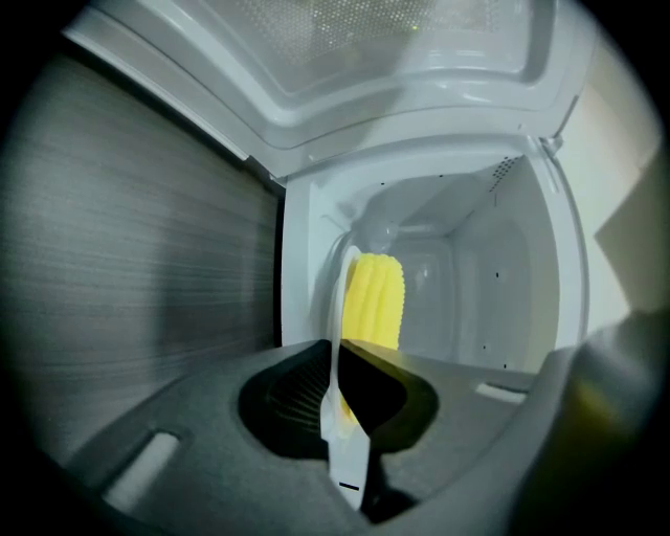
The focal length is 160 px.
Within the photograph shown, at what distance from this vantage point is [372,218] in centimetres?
24.6

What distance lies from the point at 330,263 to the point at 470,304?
9.88 inches

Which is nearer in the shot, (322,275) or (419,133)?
(419,133)

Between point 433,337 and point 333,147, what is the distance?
36.1 centimetres

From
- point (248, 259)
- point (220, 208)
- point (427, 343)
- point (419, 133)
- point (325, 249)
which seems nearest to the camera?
point (419, 133)

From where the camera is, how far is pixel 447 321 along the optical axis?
0.269m

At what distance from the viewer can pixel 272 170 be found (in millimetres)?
114

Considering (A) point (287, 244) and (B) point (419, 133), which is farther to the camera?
(A) point (287, 244)

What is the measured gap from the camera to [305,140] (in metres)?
0.090

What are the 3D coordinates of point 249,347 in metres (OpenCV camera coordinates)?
(-0.070, 0.067, 0.112)

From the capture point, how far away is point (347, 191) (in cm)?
14.1

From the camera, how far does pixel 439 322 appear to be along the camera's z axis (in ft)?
0.911

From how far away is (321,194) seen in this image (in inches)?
5.44

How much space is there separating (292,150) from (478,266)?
0.898 ft

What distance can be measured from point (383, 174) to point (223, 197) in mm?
124

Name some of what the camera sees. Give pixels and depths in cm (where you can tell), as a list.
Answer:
- yellow corn [374, 303]: 12.0 cm
- white plate [337, 345]

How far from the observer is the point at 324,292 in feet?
0.429

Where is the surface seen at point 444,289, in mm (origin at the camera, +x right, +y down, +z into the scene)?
(219, 46, 278)
